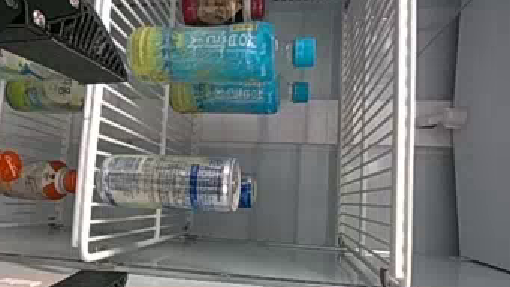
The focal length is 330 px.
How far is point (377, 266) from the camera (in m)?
0.348
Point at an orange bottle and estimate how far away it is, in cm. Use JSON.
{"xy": [47, 181], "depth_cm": 49.9}
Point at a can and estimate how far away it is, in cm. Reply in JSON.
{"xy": [151, 181], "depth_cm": 30.6}
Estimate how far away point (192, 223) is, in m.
0.624
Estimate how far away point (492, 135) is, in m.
0.458
